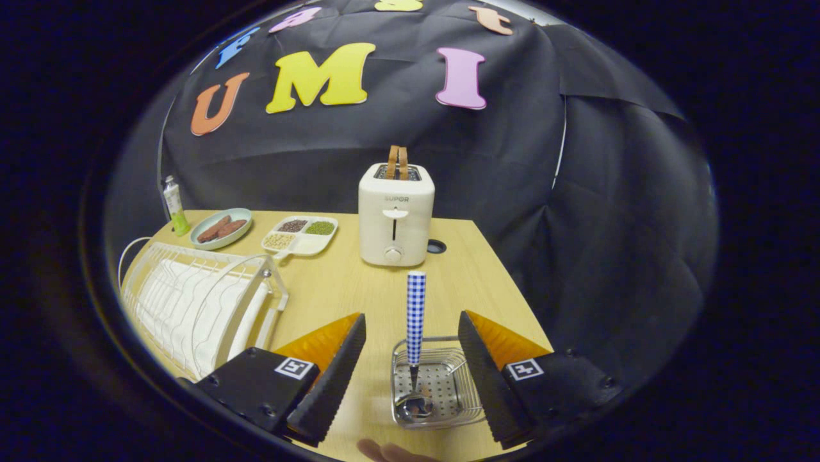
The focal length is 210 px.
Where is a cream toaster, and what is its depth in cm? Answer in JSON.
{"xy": [394, 199], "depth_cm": 29.3}
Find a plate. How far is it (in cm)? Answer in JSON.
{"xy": [240, 213], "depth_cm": 45.5}
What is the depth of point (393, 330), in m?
0.249
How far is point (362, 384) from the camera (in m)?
0.170
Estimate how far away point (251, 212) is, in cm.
52.7
